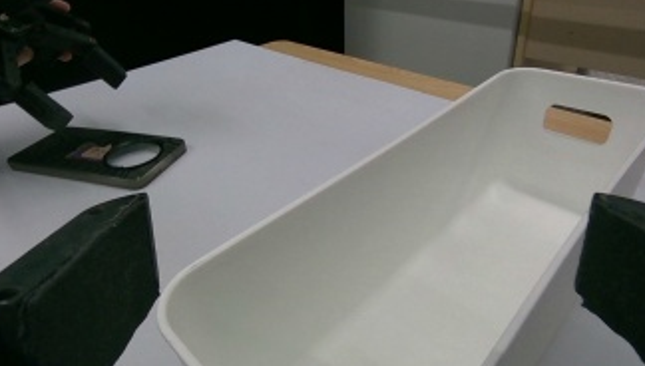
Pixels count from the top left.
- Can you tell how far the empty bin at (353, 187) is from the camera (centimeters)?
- 20.2 cm
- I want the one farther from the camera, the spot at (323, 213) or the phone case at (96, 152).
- the phone case at (96, 152)
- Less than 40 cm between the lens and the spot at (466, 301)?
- yes
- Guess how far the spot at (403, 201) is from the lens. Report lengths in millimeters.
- 242 mm
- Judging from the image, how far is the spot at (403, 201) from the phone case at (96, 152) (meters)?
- 0.321 m
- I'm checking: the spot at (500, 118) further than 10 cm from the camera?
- yes
